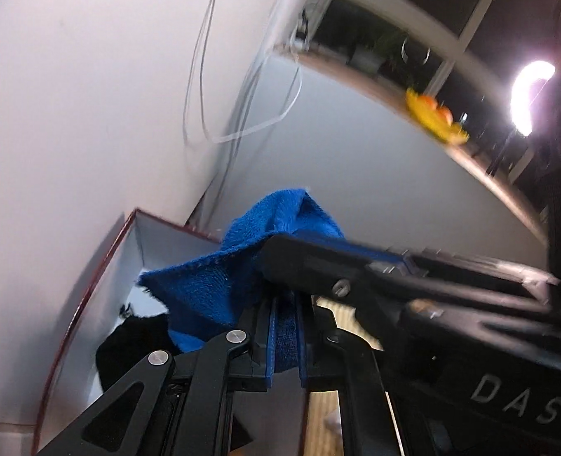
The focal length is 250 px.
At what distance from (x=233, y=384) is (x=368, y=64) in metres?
1.183

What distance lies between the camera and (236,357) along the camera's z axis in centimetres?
7.1

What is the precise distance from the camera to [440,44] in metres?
0.803

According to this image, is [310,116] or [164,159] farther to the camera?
[310,116]

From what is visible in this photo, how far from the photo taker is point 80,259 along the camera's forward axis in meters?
0.152

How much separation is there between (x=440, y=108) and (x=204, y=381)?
743 millimetres

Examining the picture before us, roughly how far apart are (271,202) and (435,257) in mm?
84

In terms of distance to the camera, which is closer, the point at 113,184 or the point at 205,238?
the point at 113,184

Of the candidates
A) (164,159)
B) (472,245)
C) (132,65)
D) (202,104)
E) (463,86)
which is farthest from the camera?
(463,86)

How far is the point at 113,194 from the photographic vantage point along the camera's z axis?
17.7 centimetres

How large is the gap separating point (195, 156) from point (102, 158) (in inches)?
9.51

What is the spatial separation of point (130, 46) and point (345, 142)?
50.6 cm

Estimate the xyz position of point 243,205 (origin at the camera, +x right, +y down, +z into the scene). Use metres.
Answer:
(-0.106, -0.064, 0.717)

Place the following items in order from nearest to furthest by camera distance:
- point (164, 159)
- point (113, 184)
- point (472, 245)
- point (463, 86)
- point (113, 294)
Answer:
point (113, 184)
point (113, 294)
point (164, 159)
point (472, 245)
point (463, 86)

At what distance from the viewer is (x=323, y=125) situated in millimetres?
524

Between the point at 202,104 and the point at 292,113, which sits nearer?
the point at 202,104

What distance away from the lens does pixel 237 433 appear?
6.37 inches

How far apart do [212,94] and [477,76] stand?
4.546 ft

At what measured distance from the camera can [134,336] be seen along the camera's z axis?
19.5cm

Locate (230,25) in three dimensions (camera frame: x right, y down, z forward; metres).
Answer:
(-0.061, -0.240, 0.227)

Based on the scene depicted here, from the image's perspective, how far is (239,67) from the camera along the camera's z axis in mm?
357

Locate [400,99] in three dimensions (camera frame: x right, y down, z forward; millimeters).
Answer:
(402, -433, 709)

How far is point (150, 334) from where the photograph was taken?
0.205 m
